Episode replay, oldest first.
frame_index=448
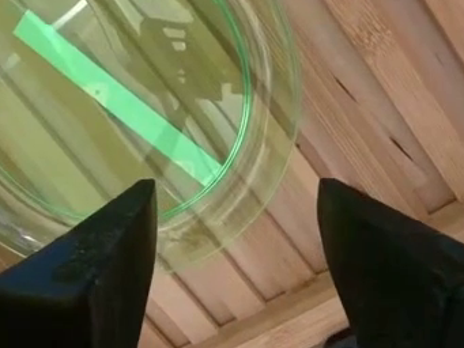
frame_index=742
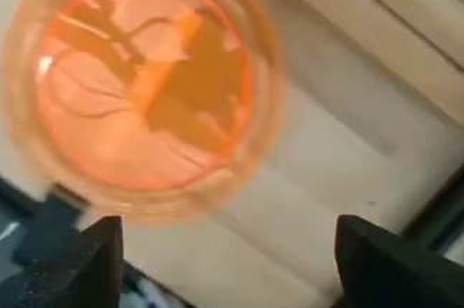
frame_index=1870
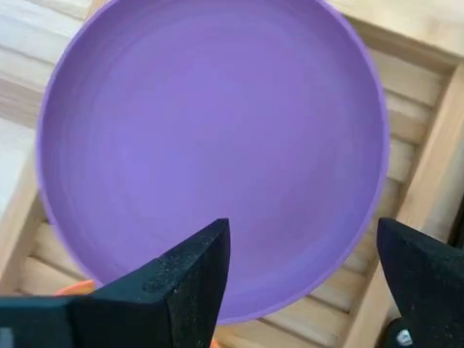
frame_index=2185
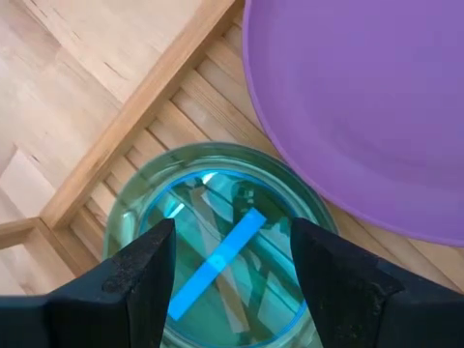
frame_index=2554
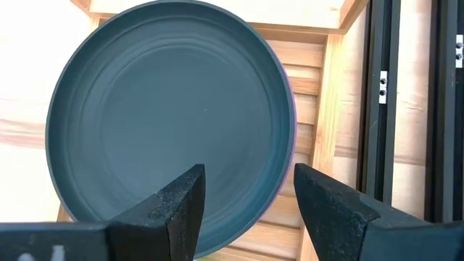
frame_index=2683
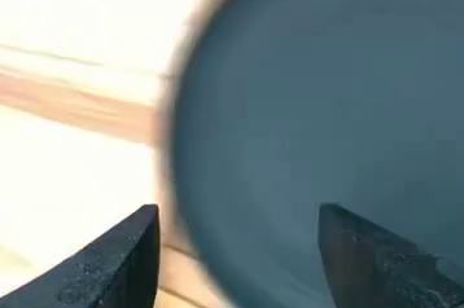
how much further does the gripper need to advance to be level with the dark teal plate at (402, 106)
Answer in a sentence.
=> Counting only the direction the gripper points, the dark teal plate at (402, 106) is ahead of the jaw tips by 87 millimetres.
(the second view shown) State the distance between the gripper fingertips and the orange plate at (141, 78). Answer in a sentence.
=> Measured from the fingertips, the orange plate at (141, 78) is 156 millimetres away.
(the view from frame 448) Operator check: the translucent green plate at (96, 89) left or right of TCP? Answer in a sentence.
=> For alignment with the translucent green plate at (96, 89), the direction of travel is left.
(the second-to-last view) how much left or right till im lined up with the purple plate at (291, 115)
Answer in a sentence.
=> The off-center distance of the purple plate at (291, 115) from the gripper centerline is 32 millimetres to the right.
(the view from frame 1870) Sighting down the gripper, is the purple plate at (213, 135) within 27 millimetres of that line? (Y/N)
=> N
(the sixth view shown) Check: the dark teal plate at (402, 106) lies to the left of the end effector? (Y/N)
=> N
